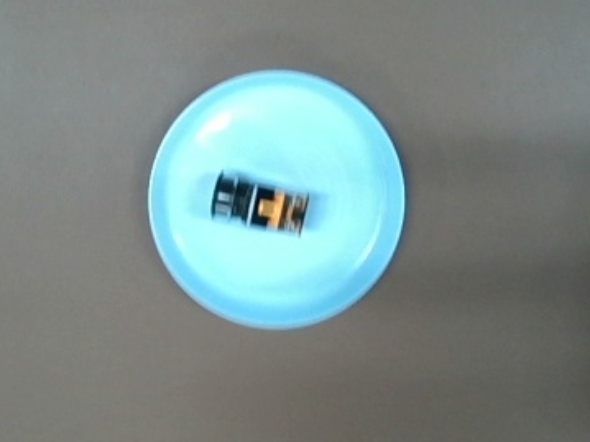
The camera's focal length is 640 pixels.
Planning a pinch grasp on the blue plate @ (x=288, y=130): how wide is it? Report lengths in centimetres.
Somewhere near 18.4 cm.

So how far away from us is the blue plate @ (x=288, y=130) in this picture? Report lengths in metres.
The depth is 0.463 m.

